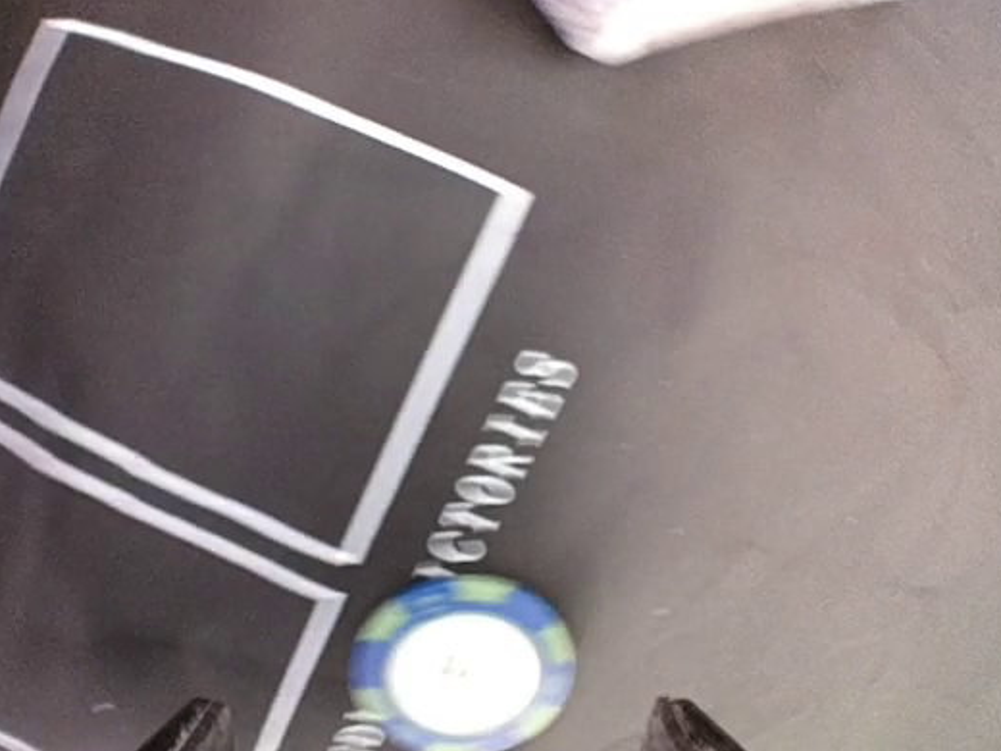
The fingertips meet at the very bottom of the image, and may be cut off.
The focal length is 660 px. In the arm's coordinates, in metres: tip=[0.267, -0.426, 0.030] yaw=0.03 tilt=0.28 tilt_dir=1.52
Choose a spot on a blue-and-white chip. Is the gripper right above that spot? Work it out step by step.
Blue-and-white chip: at (462, 663)
Going straight down, the gripper lands at: (436, 662)
Gap right in the picture ≈ 0.005 m
Gap up in the picture ≈ 0.000 m
Picture right, in the arm's axes = (cos(yaw), sin(yaw)) = (cos(0.03), sin(0.03)) = (1.000, 0.030)
Picture up, in the arm's axes = (-sin(yaw), cos(yaw)) = (-0.030, 1.000)
Move = gap right × picture right + gap up × picture up = 0.005 × (1.000, 0.030) + 0.000 × (-0.030, 1.000) = (0.005, 0.000) m
Goal = tip + move = (0.267, -0.426) + (0.005, 0.000) = (0.272, -0.426) m
Length of the move = √(0.005² + 0.000²) = 0.005 m
Lined up (within 0.02 m)? 0.005 < 0.02, so yes
